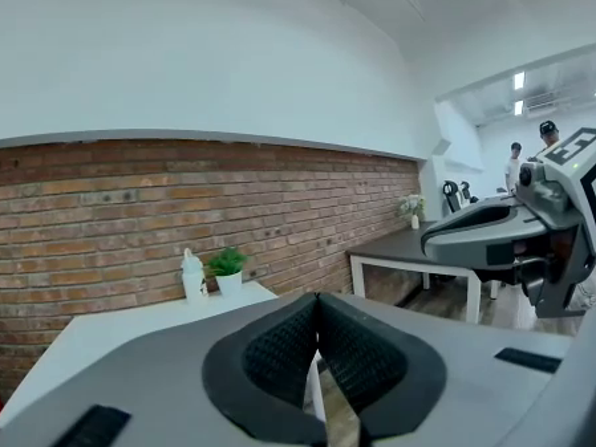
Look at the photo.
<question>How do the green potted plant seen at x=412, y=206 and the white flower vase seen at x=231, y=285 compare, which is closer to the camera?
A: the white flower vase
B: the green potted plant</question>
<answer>A</answer>
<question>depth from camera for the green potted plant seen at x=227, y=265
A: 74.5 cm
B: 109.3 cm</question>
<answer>A</answer>
